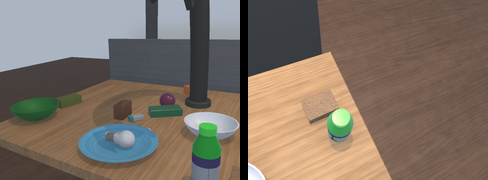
distance the box near (319, 106) to the bottle near (339, 125): 12.2 cm.
closer one (the bottle near (339, 125), the spot at pixel (270, 114)): The bottle near (339, 125).
nearer of the box near (319, 106) and the spot at pixel (408, 72): The box near (319, 106).
range offset the spot at pixel (395, 55) behind the spot at pixel (295, 151): 91.5 cm.
estimated 3D distance, the spot at pixel (395, 55) to the spot at pixel (408, 72): 14.4 cm.
the spot at pixel (328, 170) depth estimate: 41.4 cm.
range to the spot at pixel (365, 146): 44.5 cm.
